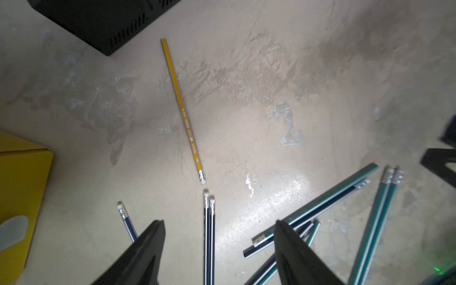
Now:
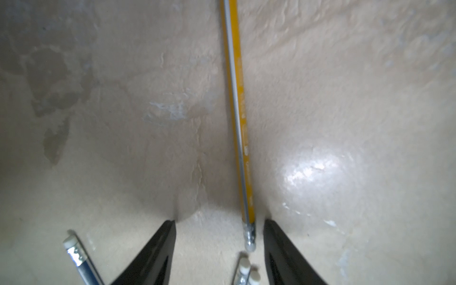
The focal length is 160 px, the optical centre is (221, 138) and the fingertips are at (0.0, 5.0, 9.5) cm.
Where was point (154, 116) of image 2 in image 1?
[159, 133]
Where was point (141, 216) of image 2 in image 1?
[156, 182]
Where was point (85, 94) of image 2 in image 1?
[131, 130]
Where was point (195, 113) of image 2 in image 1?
[175, 129]
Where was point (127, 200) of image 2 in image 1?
[149, 175]
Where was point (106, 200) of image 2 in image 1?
[139, 177]
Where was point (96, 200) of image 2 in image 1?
[133, 179]
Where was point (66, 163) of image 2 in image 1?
[120, 163]
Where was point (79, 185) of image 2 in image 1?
[125, 173]
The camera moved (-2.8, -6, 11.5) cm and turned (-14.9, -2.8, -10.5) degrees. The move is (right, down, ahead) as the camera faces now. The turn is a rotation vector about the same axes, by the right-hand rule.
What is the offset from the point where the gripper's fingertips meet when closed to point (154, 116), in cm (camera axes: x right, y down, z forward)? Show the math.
In image 1: (159, 133)
Lens distortion: small, but non-square pixels can throw off triangulation
Depth ~ 7.9 cm
Right of the camera = (x - centre x) * depth / focal length = (154 - 221) * 7.9 / 160 = -3.3 cm
Down from the camera = (y - centre y) * depth / focal length = (116 - 138) * 7.9 / 160 = -1.1 cm
Offset = (right, down, depth) - fingertips = (-3.3, -1.1, 7.9) - (0.0, 5.0, 9.5) = (-3.3, -6.1, -1.6) cm
Would closing now pinch that exact spot? no
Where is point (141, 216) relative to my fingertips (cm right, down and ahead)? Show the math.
In image 1: (156, 182)
Lens distortion: small
With the camera's turn undone = (156, 182) rotated by (14.9, 2.8, 10.5) degrees = (164, 128)
Shift in y = 128 - 216 = -88 px
Pixels from centre = 128 - 138 = -10 px
Depth = (focal length * move down - pixels from centre * move ahead) / shift = (160 * (-6) - (-10) * 11.5) / (-88) = (-960 - (-115)) / (-88) = -845 / (-88) = 9.6 cm
Right of the camera ~ -4.8 cm
Down from the camera ~ 4.3 cm
Offset = (right, down, depth) - fingertips = (-4.8, 4.3, 9.6) - (0.0, 5.0, 9.5) = (-4.8, -0.7, 0.1) cm
Would closing now pinch that exact spot? maybe
